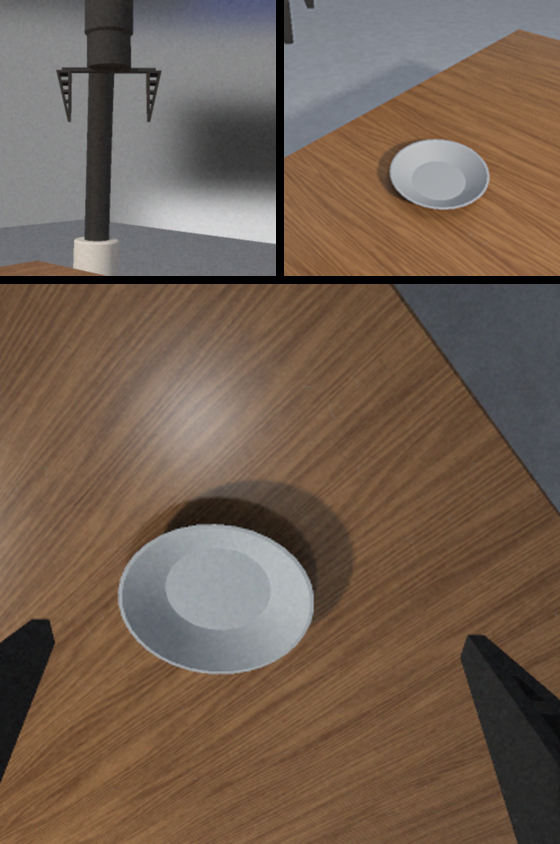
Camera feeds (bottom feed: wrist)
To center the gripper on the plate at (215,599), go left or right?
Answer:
Left, as far as I can tell.
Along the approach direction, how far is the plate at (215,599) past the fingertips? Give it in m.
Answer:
Close to 0.242 m.
